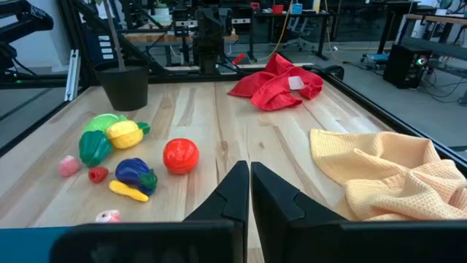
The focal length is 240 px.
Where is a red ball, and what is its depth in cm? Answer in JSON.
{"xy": [180, 149], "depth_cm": 35.2}
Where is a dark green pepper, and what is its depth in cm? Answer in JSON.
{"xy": [95, 142], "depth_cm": 36.8}
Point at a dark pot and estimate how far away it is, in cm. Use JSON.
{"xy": [124, 84], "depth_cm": 51.5}
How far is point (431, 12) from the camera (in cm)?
311.9
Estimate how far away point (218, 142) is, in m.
0.440
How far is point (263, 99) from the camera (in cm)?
55.7
